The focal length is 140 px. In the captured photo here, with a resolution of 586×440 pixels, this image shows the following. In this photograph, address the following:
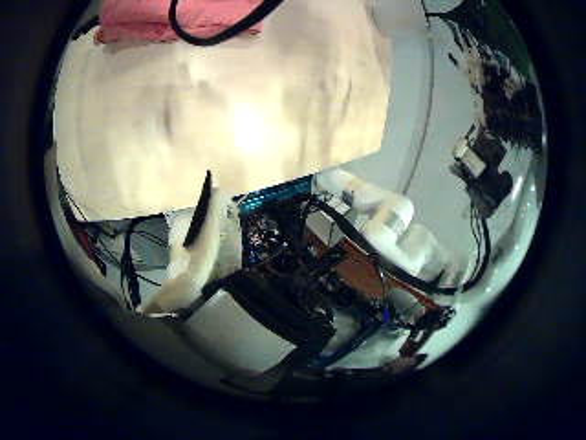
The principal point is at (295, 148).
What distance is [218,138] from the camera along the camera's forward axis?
240mm

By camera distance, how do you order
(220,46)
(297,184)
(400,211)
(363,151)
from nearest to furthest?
(220,46) → (400,211) → (297,184) → (363,151)

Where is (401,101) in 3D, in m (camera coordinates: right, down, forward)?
(0.782, -0.343, 0.825)

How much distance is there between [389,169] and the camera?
101.7 cm

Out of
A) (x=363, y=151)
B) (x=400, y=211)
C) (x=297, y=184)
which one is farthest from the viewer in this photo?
(x=363, y=151)

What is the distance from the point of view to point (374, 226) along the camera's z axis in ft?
0.860

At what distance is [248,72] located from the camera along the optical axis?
0.230 metres

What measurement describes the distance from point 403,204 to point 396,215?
41 millimetres

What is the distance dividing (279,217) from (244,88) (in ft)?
1.534

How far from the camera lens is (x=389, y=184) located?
1033mm

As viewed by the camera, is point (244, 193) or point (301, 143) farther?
point (301, 143)

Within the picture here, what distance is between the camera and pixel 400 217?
0.252 m

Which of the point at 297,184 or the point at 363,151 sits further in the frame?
the point at 363,151

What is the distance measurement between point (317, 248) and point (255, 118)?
1635mm

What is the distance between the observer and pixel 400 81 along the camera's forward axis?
0.791 meters

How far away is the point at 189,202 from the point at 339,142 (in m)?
0.440

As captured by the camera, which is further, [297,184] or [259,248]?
[259,248]

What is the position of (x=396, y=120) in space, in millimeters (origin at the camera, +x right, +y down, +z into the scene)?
(767, -216, 893)

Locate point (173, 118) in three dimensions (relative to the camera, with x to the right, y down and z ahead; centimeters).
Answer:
(-20.7, -5.1, 18.2)

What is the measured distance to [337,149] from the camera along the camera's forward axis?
1.452ft

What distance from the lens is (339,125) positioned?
0.412 meters

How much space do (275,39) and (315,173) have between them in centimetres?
41.1

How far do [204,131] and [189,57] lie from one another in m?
0.132
